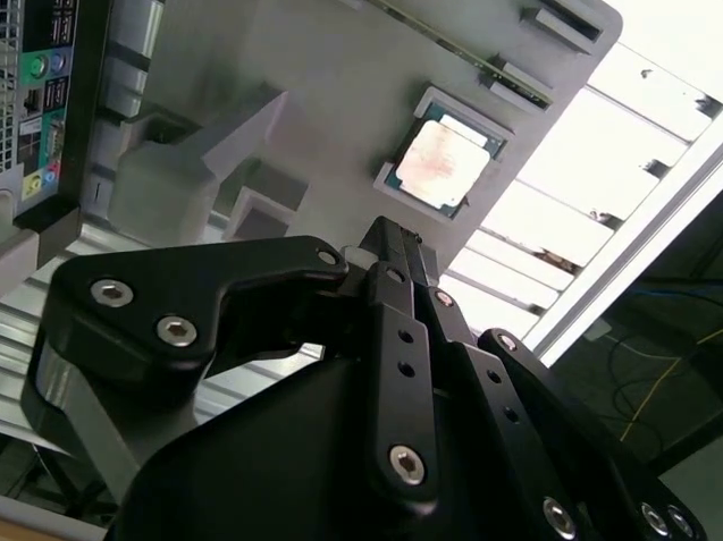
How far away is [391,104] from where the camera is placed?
25.4cm

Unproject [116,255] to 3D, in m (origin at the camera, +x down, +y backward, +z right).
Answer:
(-0.003, -0.081, -0.045)

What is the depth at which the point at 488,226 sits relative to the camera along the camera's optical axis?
11.64 inches

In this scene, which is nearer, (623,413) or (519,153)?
(519,153)

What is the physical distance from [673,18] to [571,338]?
0.695 ft

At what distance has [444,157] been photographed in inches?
9.93

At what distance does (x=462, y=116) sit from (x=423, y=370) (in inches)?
7.58

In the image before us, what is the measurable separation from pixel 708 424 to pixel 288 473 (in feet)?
6.322

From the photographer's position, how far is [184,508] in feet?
0.175

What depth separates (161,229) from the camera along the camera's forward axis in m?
0.146

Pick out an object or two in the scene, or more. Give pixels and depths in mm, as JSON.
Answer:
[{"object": "cpu", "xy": [440, 165], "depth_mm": 255}]

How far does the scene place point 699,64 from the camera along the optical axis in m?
0.239

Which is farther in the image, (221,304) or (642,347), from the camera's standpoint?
(642,347)

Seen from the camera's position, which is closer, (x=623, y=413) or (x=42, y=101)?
(x=42, y=101)

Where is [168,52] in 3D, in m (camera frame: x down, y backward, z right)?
(-0.122, -0.248, -0.108)

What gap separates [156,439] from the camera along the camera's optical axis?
6.7 centimetres

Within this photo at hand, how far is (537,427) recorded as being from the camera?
103mm

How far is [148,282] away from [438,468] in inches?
2.27
